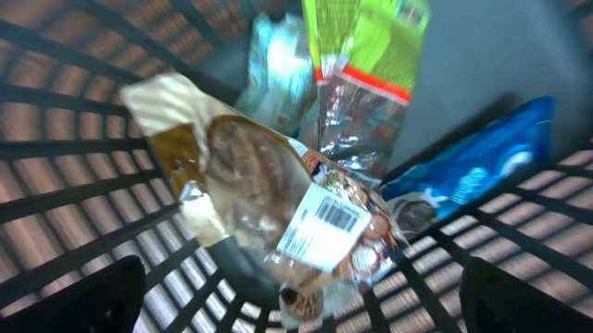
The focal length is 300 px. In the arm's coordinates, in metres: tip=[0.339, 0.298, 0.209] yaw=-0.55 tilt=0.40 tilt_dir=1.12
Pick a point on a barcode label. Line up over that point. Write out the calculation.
Barcode label: pixel (330, 221)
Where the gripper would land: (302, 213)
Offset right in the image ≈ 0.018 m
Offset up in the image ≈ -0.005 m
Image right, in the arm's axes = (cos(yaw), sin(yaw)) = (cos(-0.55), sin(-0.55)) = (0.853, -0.523)
Image up, in the arm's axes = (-sin(yaw), cos(yaw)) = (0.523, 0.853)
Move = offset right × image right + offset up × image up = 0.018 × (0.853, -0.523) + (-0.005) × (0.523, 0.853) = (0.013, -0.014) m
New position = tip + move = (0.339, 0.298) + (0.013, -0.014) = (0.352, 0.284) m
Length of the move = √(0.013² + (-0.014)²) = 0.019 m
Lined up to begin with (within 0.02 m)? 0.019 < 0.02, so yes
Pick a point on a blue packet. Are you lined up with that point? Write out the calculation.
Blue packet: pixel (447, 180)
Where the gripper would land: (302, 213)
Offset right in the image ≈ 0.113 m
Offset up in the image ≈ 0.017 m
Image right, in the arm's axes = (cos(yaw), sin(yaw)) = (cos(-0.55), sin(-0.55)) = (0.853, -0.523)
Image up, in the arm's axes = (-sin(yaw), cos(yaw)) = (0.523, 0.853)
Move = offset right × image right + offset up × image up = 0.113 × (0.853, -0.523) + 0.017 × (0.523, 0.853) = (0.105, -0.045) m
New position = tip + move = (0.339, 0.298) + (0.105, -0.045) = (0.444, 0.253) m
Length of the move = √(0.105² + (-0.045)²) = 0.114 m
Lined up (within 0.02 m)? 0.114 ≥ 0.02, so no
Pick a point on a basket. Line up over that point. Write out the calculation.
Basket: pixel (89, 212)
Where the gripper would land: (302, 213)
Offset right in the image ≈ -0.133 m
Offset up in the image ≈ -0.001 m
Image right, in the arm's axes = (cos(yaw), sin(yaw)) = (cos(-0.55), sin(-0.55)) = (0.853, -0.523)
Image up, in the arm's axes = (-sin(yaw), cos(yaw)) = (0.523, 0.853)
Move = offset right × image right + offset up × image up = -0.133 × (0.853, -0.523) + (-0.001) × (0.523, 0.853) = (-0.114, 0.069) m
New position = tip + move = (0.339, 0.298) + (-0.114, 0.069) = (0.225, 0.367) m
Length of the move = √((-0.114)² + 0.069²) = 0.133 m
Lined up to begin with (within 0.02 m)? 0.133 ≥ 0.02, so no
